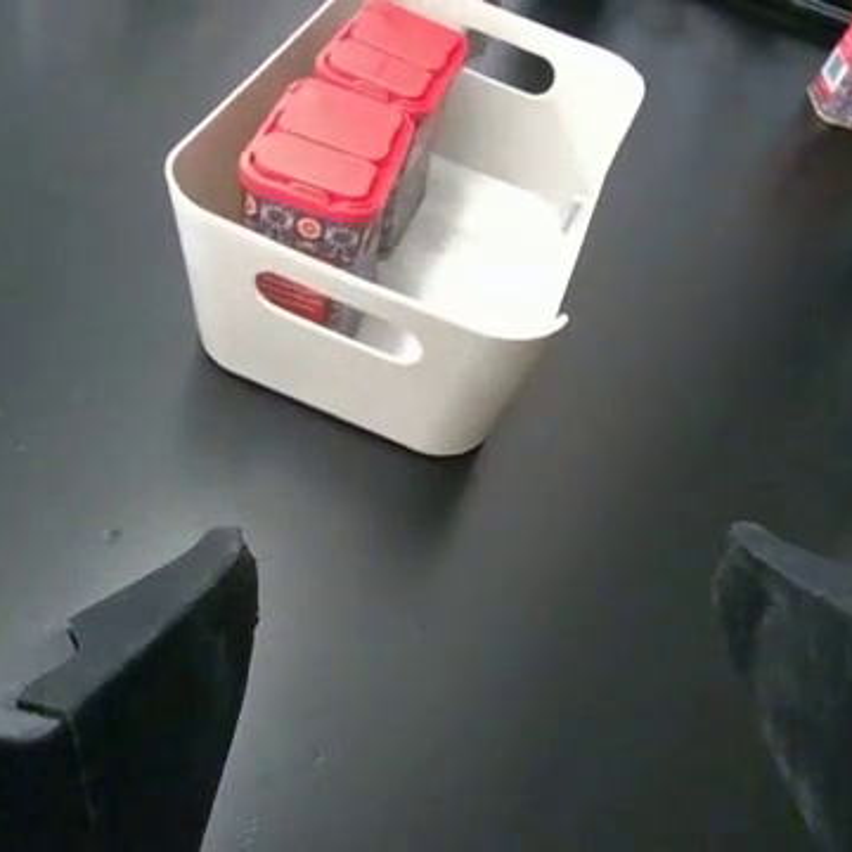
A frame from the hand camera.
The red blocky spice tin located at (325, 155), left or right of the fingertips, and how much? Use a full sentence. Taken left-right from the claw, the red blocky spice tin located at (325, 155) is located 4.0 centimetres left.
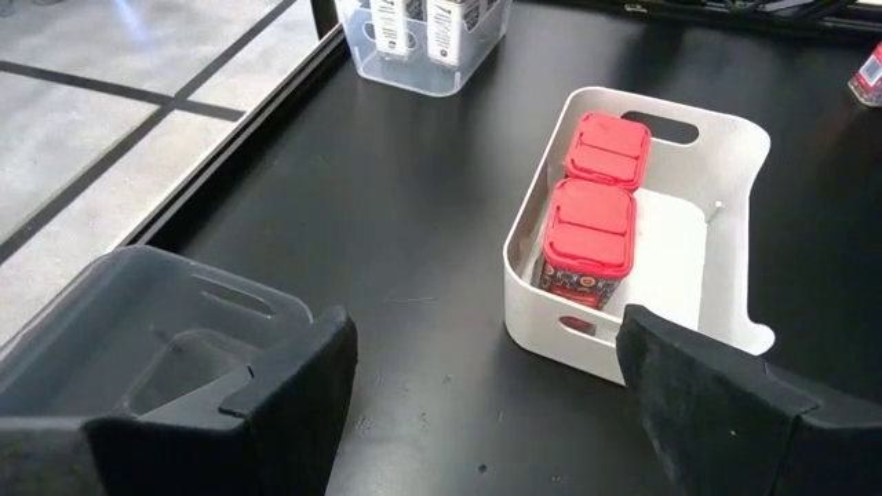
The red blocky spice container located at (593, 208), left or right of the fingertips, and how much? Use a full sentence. Taken left-right from the claw, the red blocky spice container located at (593, 208) is located 7.5 centimetres right.
